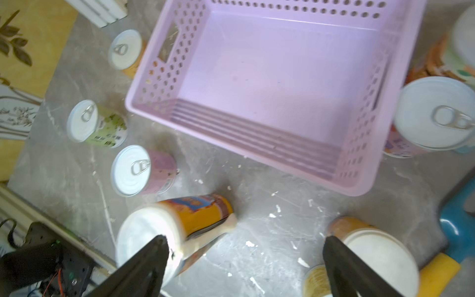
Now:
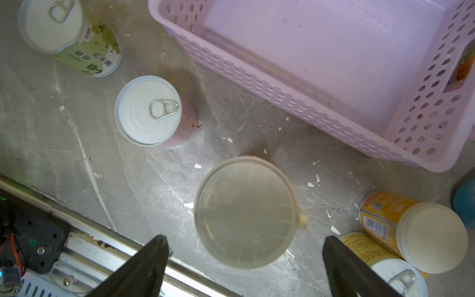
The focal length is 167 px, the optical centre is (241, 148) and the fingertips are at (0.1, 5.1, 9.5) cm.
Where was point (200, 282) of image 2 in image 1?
out of view
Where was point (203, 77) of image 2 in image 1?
[179, 135]
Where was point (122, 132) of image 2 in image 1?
[115, 188]
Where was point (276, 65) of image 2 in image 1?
[233, 115]
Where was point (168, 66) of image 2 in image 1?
[156, 131]
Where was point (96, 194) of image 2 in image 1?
[111, 235]
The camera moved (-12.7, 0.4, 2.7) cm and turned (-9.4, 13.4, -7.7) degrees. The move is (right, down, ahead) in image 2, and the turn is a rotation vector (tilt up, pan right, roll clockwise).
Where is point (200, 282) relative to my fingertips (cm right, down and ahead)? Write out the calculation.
Match in image 1: out of view, so can't triangulate
Depth by eye ≈ 24.5 cm
Right of the camera ≈ -6.2 cm
Down from the camera ≈ 18.3 cm
Offset = (right, down, depth) - fingertips = (-6.2, 18.3, 24.5) - (0.1, 5.1, 9.5) = (-6.3, 13.2, 15.0) cm
Is that point where the fingertips would close? no
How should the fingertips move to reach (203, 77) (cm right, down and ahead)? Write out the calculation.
Match in image 1: (179, 135)
Lens distortion: small
Corrected for the turn = (179, 135) rotated by (9.4, -13.4, 7.7) degrees = (131, 91)
Disparity in x = 131 - 203 = -72 px
Pixels from centre = 131 - 241 = -110 px
Depth = (focal length · move right - pixels from centre · move ahead) / disparity = (167 · (-12.7) - (-110) · 2.7) / (-72) = (-2120.9 - (-297)) / (-72) = -1823.9 / (-72) = 25.3 cm
Right of the camera ≈ -5.8 cm
Down from the camera ≈ -10.1 cm
Offset = (right, down, depth) - fingertips = (-5.8, -10.1, 25.3) - (0.1, 5.1, 9.5) = (-5.9, -15.2, 15.8) cm
Is that point where the fingertips would close? no
